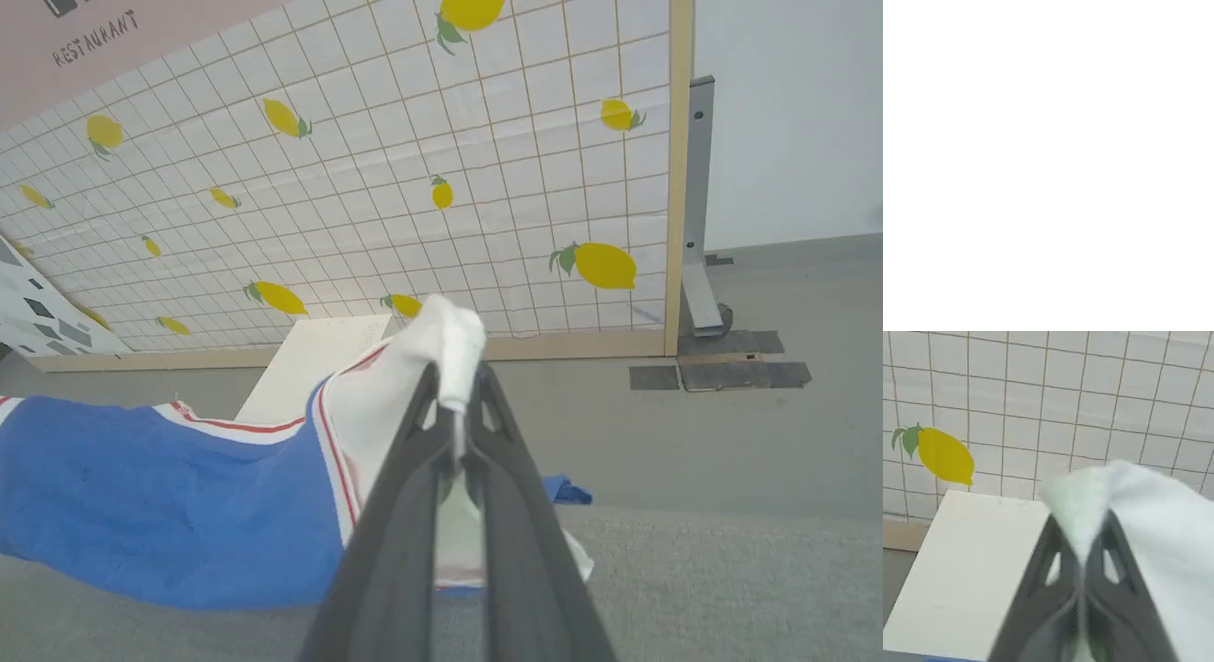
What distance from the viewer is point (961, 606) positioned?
0.574 m

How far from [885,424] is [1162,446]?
38.7 centimetres

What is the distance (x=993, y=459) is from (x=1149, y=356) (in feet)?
0.853

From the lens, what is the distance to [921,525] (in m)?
0.793

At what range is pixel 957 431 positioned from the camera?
26.94 inches

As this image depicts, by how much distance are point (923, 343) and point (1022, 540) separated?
28.6 centimetres

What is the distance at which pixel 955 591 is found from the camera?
0.594m

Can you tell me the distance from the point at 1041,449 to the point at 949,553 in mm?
191

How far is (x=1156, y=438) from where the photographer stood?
0.667 metres

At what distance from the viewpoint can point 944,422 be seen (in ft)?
2.224

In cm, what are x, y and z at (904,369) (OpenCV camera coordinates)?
(-18.5, -16.6, 63.5)

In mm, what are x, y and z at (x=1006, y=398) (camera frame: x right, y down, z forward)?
(-55, -132, 648)

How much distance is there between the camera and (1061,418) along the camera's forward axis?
0.660m

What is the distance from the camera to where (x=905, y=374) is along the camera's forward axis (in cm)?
63.8

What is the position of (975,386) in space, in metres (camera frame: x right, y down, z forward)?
(-0.095, -0.146, 0.641)

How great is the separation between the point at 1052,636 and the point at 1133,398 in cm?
59.2

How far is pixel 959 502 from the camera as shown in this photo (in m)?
0.733
